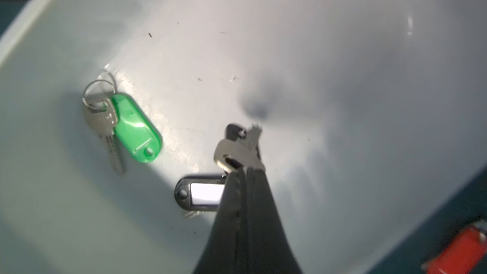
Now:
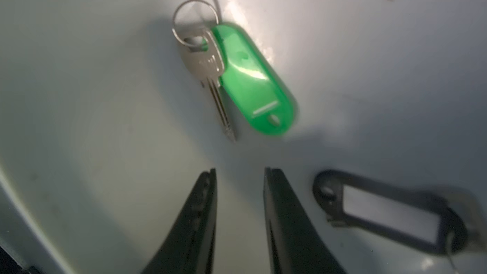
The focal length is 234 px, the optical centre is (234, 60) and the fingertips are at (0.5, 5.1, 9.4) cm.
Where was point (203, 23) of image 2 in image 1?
[104, 93]
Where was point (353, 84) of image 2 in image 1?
[190, 125]
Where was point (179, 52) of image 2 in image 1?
[83, 114]
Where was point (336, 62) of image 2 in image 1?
[181, 112]
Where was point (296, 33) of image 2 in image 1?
[160, 97]
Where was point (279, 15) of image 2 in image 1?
[151, 87]
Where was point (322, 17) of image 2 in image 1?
[173, 88]
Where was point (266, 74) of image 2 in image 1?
[144, 122]
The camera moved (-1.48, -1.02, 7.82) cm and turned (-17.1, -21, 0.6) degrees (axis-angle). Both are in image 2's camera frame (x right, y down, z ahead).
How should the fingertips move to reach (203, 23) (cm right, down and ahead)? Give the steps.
Match in image 1: (104, 93)
Lens distortion: small
Corrected for the turn = (104, 93) rotated by (17.1, 21, -0.6) degrees = (201, 23)
Parallax in x = 201 − 203 = -2 px, too small to triangulate
Depth by eye ≈ 9.4 cm
Right of the camera = (x − centre x) × depth ÷ focal length = (203 − 234) × 9.4 ÷ 234 = -1.2 cm
Down from the camera = (y − centre y) × depth ÷ focal length = (23 − 60) × 9.4 ÷ 234 = -1.5 cm
Offset = (right, down, depth) − fingertips = (-1.2, -1.5, 9.4) − (0.5, 5.1, 9.4) = (-1.7, -6.6, 0.0) cm
Would closing now pinch that exact spot? no
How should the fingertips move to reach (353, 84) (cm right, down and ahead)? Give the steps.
Match in image 1: (190, 125)
Lens distortion: small
Corrected for the turn = (190, 125) rotated by (17.1, 21, -0.6) degrees = (278, 53)
Parallax in x = 278 − 353 = -75 px
Pixels from centre = 278 − 234 = 44 px
Depth = (focal length × move right − pixels from centre × move ahead) ÷ parallax = (234 × (-1.48) − 44 × 7.82) ÷ (-75) = (-346.32 − 344.08) ÷ (-75) = -690.4 ÷ (-75) = 9.2 cm
Right of the camera = (x − centre x) × depth ÷ focal length = (353 − 234) × 9.2 ÷ 234 = 4.7 cm
Down from the camera = (y − centre y) × depth ÷ focal length = (84 − 60) × 9.2 ÷ 234 = 0.9 cm
Offset = (right, down, depth) − fingertips = (4.7, 0.9, 9.2) − (0.5, 5.1, 9.4) = (4.2, -4.2, -0.2) cm
Would closing now pinch that exact spot? no
